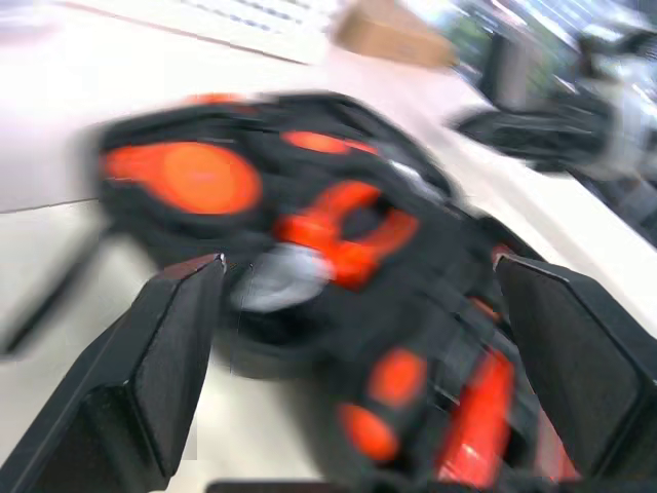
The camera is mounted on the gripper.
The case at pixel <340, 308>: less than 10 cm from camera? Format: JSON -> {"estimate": false}
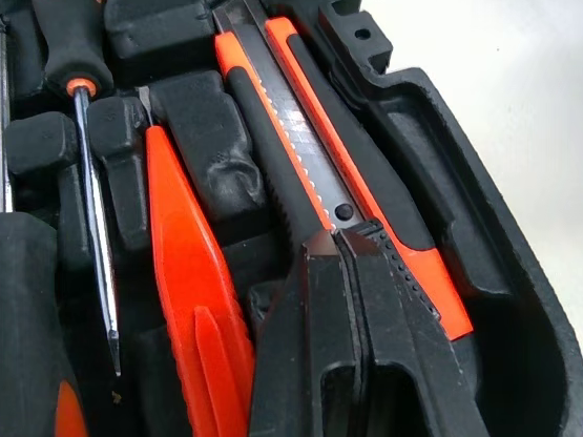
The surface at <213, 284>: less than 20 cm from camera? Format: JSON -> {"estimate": true}
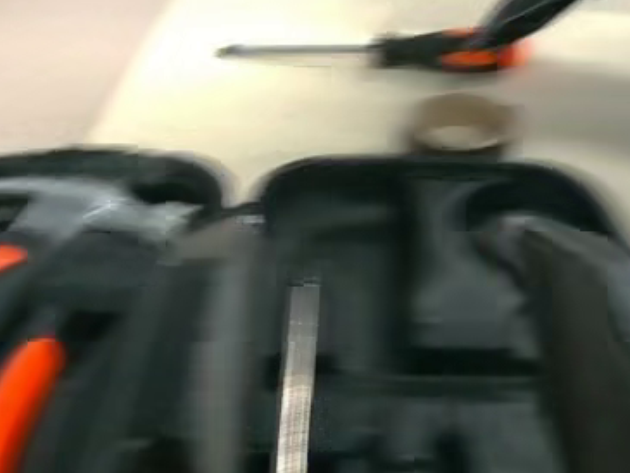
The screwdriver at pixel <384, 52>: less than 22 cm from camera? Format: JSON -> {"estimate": false}
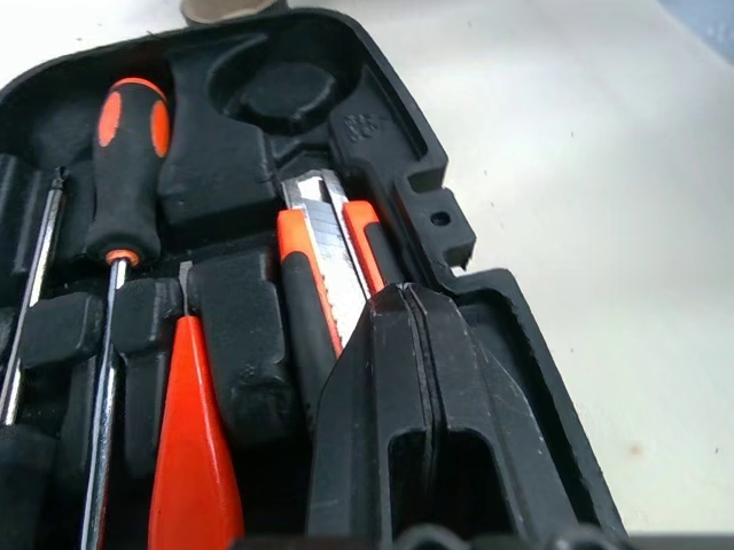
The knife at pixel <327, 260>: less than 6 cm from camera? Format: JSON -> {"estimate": false}
